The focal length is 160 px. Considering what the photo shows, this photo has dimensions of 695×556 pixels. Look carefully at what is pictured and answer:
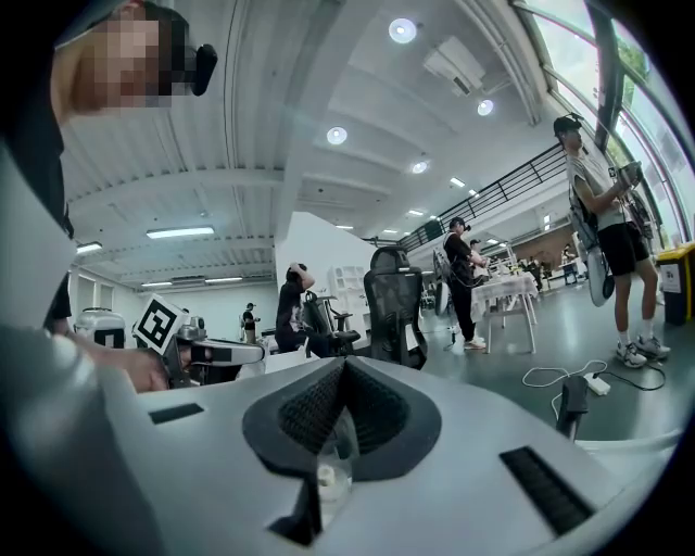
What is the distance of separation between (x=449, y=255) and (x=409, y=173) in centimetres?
571.3

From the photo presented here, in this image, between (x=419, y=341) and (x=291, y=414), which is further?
(x=419, y=341)

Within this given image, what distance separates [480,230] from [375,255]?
5.30 metres

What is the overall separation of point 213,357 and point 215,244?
3.89 metres

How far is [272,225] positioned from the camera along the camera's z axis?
9.662 feet

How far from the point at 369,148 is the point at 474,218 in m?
4.10

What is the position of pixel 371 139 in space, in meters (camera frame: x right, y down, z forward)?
(0.805, -4.334, 4.273)

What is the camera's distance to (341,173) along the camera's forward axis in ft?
18.29

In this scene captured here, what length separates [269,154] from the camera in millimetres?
1504

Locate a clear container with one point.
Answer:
(332, 462)

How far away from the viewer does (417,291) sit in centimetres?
111.8

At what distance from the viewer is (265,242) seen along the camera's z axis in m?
3.38

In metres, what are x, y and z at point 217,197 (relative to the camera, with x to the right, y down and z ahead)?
(-1.845, -1.129, 1.846)

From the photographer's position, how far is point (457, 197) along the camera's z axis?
4.75 m

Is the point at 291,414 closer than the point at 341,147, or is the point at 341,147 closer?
the point at 291,414

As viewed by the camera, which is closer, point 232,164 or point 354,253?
point 232,164

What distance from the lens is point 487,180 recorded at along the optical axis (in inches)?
145.16

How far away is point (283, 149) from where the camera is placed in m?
1.49
